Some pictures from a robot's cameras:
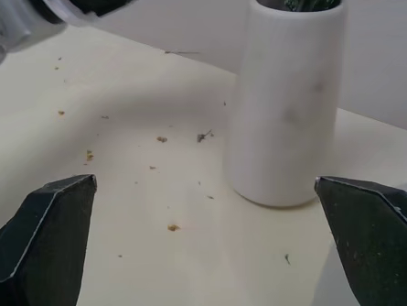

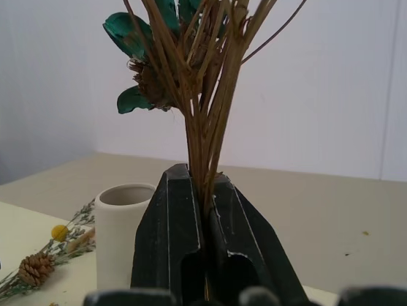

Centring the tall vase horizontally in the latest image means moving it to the right.
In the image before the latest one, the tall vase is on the right.
